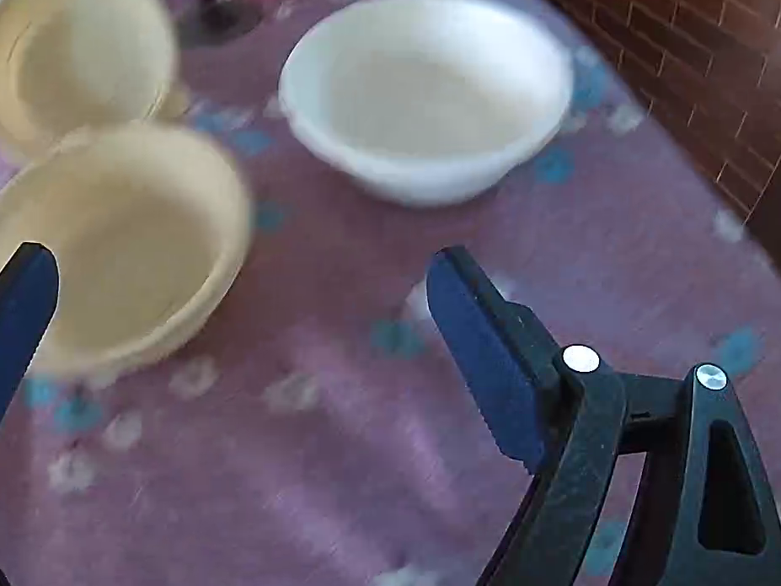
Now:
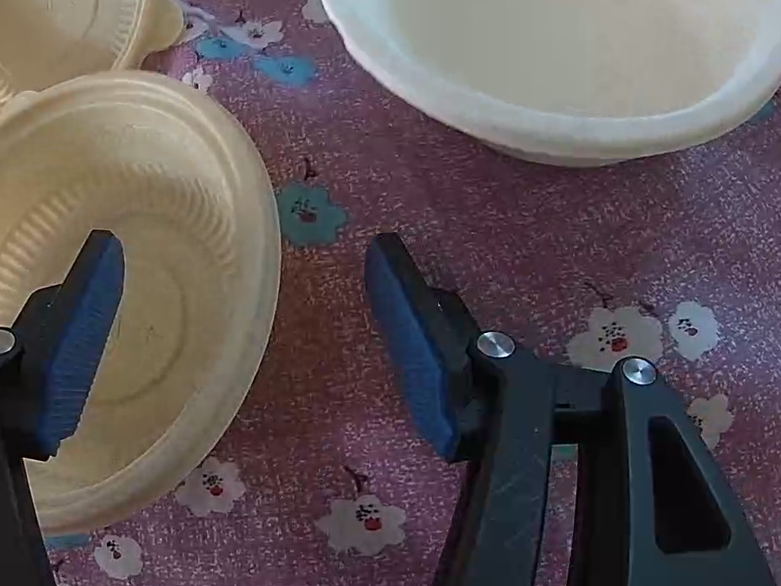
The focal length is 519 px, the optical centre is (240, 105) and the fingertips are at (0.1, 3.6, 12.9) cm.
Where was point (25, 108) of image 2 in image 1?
[81, 143]
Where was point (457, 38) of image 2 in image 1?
[363, 131]
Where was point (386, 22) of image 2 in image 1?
[322, 118]
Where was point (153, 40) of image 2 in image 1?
[167, 110]
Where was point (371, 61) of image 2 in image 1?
[308, 139]
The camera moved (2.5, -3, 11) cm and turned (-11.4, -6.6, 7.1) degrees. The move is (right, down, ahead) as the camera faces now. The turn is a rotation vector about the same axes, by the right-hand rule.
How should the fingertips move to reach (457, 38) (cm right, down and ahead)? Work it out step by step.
In image 1: (363, 131)
Lens distortion: too large to triangulate
Depth by eye ≈ 16.4 cm
Right of the camera ≈ 7.4 cm
Down from the camera ≈ -2.3 cm
From the fingertips = (right, down, depth) - fingertips = (7.4, -2.3, 16.4) - (0.1, 3.6, 12.9) = (7.3, -5.9, 3.5) cm
Between the fingers? no
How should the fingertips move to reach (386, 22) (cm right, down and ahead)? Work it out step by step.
In image 1: (322, 118)
Lens distortion: too large to triangulate
Depth by eye ≈ 14.3 cm
Right of the camera ≈ 4.2 cm
Down from the camera ≈ -2.4 cm
From the fingertips = (right, down, depth) - fingertips = (4.2, -2.4, 14.3) - (0.1, 3.6, 12.9) = (4.1, -6.0, 1.4) cm
Between the fingers? no
